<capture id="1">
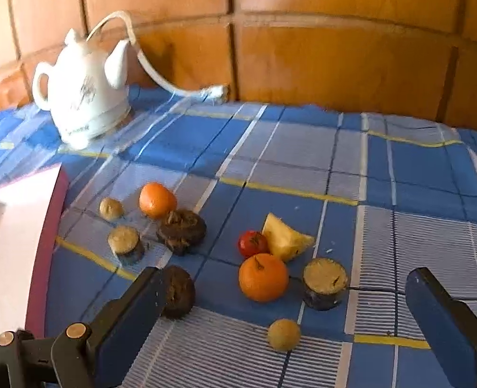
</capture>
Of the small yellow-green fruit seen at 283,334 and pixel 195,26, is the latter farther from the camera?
Yes
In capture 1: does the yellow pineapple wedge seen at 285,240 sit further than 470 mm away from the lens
No
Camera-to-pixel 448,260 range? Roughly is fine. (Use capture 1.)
The camera sees pixel 448,260 at a depth of 224 mm.
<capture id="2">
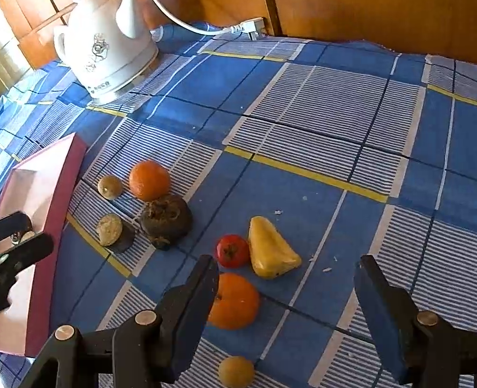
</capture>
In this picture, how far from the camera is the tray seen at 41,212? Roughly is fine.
The depth of the tray seen at 41,212 is 344 mm.
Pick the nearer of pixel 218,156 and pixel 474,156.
From the camera's viewpoint, the closer of pixel 218,156 and pixel 474,156 is pixel 474,156.
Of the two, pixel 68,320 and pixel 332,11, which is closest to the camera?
Weighing pixel 68,320 against pixel 332,11 for camera distance, the nearer is pixel 68,320.
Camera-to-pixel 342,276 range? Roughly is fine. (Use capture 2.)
Pixel 342,276 is at a depth of 194 mm.
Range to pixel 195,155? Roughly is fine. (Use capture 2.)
Relative to the camera, pixel 195,155 sits at a depth of 303 mm.
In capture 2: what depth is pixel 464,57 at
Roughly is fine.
Pixel 464,57 appears at a camera distance of 263 mm.
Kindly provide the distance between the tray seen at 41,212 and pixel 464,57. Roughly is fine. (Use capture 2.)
The distance from the tray seen at 41,212 to pixel 464,57 is 613 mm.
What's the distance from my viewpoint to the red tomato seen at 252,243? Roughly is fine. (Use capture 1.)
The distance between the lens and the red tomato seen at 252,243 is 249 mm.
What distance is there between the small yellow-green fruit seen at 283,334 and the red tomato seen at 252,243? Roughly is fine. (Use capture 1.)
The Euclidean distance from the small yellow-green fruit seen at 283,334 to the red tomato seen at 252,243 measures 87 mm.
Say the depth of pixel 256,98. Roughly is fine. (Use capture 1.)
In camera coordinates, pixel 256,98 has a depth of 535 mm.
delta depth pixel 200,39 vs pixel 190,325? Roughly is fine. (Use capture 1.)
Along the viewing axis, pixel 200,39 lies beyond pixel 190,325 by 276 mm.
